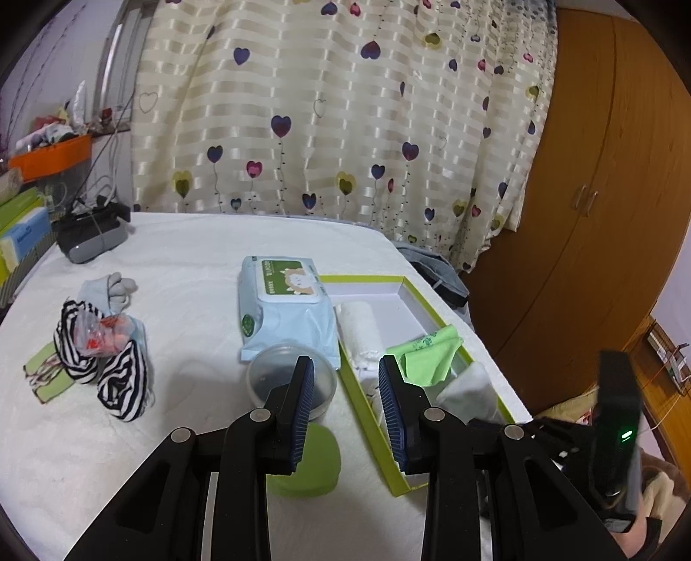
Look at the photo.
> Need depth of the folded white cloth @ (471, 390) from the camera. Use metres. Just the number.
0.225
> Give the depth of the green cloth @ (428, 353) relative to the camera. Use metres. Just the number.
0.289
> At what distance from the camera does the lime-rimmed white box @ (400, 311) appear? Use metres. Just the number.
0.391
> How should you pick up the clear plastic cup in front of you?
Gently, without squeezing too hard.
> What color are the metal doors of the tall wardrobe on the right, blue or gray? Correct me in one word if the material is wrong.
Wooden
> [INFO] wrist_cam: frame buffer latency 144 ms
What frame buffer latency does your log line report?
144 ms
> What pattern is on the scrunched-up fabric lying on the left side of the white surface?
It has black and white stripes.
